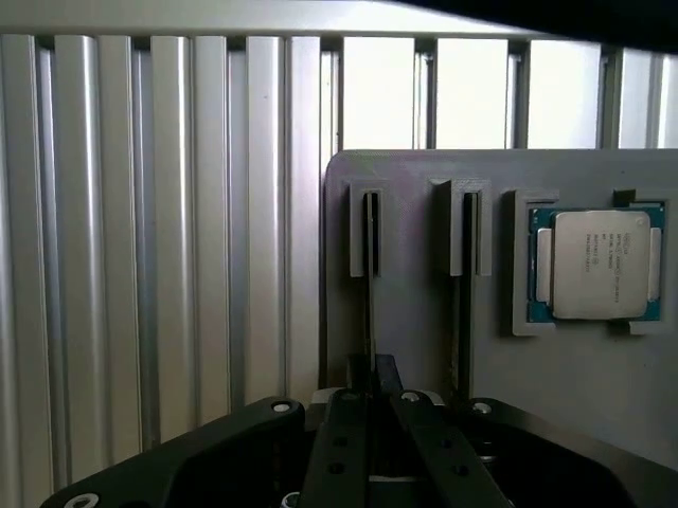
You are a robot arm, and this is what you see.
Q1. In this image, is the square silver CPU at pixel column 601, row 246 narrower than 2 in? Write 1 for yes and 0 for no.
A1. 1

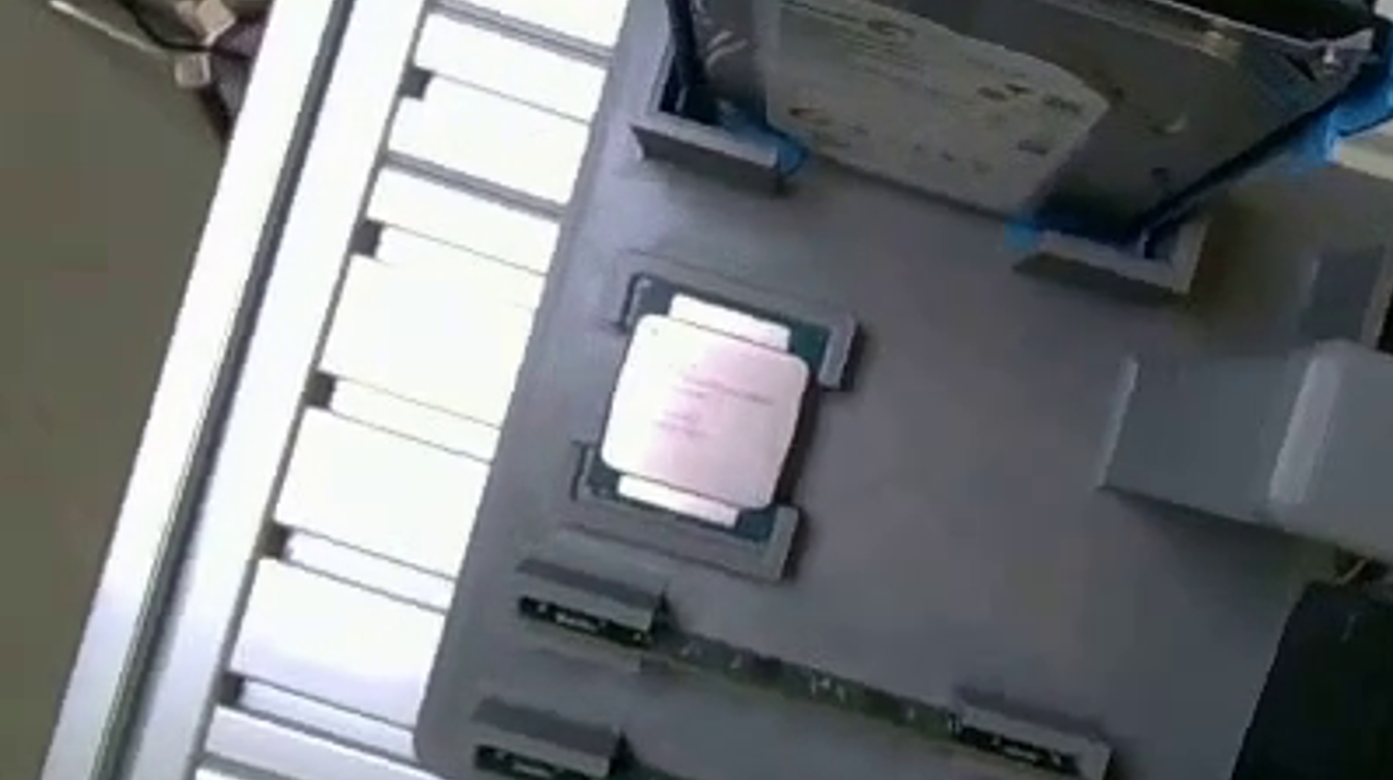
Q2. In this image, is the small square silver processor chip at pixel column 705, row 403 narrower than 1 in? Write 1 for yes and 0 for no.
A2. 0

